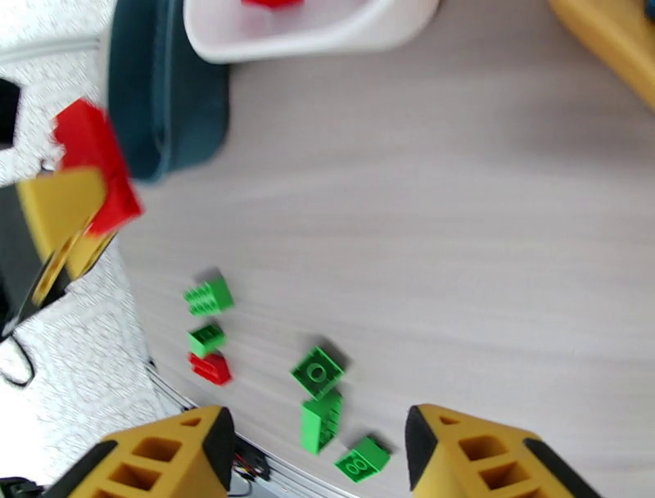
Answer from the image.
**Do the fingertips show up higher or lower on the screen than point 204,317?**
lower

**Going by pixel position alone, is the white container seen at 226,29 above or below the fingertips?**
above

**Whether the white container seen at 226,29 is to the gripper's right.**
no

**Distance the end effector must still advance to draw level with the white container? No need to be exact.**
173 mm

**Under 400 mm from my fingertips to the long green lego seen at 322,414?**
yes

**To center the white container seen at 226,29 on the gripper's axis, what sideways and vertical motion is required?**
left 68 mm and up 130 mm

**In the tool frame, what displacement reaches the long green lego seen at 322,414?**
left 6 mm, down 150 mm and forward 113 mm

